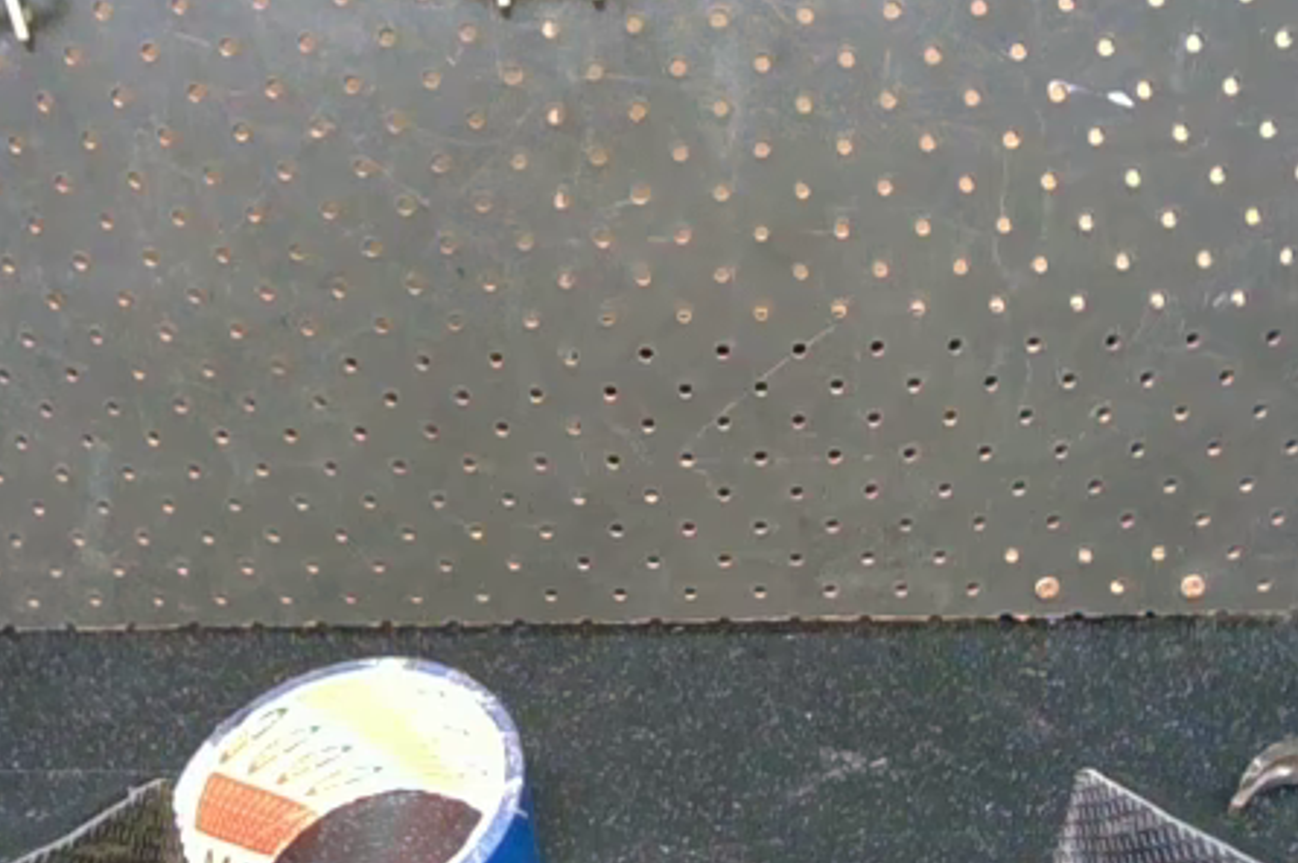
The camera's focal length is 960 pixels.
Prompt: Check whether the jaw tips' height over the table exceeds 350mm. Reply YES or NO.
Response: NO.

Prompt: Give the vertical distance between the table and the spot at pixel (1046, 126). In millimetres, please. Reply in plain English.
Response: Its height is 170mm.

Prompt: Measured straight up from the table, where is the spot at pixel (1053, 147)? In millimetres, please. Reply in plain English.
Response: It's 164mm up.

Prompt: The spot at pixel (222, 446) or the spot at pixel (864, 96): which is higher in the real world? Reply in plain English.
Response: It's the spot at pixel (864, 96).

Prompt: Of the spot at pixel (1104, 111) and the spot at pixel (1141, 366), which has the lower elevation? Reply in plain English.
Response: It's the spot at pixel (1141, 366).

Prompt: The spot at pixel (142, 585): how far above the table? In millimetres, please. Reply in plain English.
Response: It's 20mm up.

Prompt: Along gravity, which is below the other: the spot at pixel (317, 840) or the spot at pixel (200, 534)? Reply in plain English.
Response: The spot at pixel (317, 840) is lower.

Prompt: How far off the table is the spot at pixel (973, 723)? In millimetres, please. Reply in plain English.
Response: It's 0mm up.

